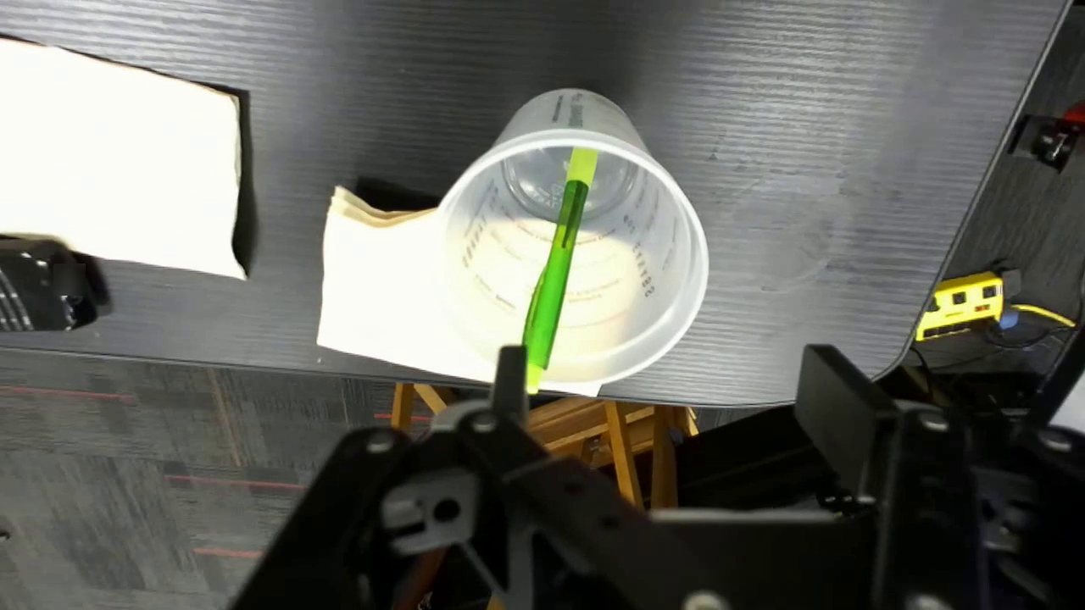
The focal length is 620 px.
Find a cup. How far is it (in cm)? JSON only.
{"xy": [638, 276], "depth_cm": 25.7}
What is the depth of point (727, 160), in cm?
29.8
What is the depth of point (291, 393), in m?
1.646
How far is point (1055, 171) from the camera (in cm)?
119.0
